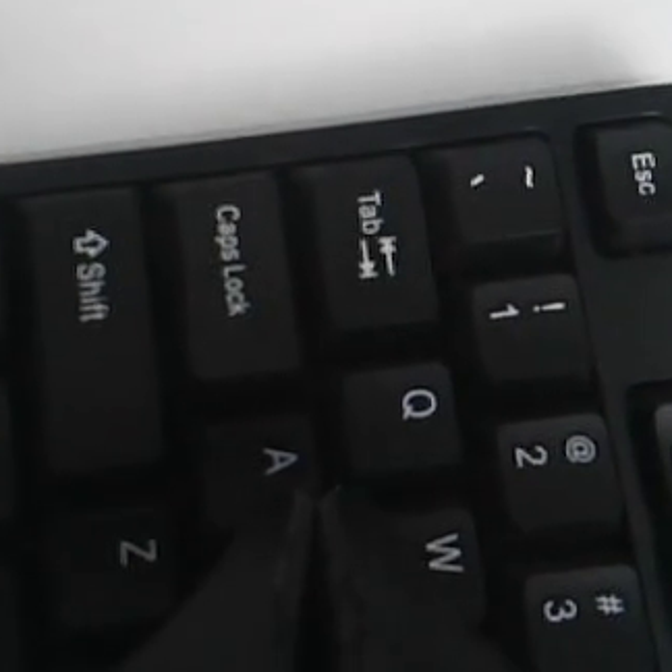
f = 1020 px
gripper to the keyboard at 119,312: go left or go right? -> left
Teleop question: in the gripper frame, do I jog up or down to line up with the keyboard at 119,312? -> up
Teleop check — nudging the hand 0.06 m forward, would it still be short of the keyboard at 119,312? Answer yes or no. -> No.
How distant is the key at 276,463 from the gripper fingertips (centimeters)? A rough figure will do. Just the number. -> 2
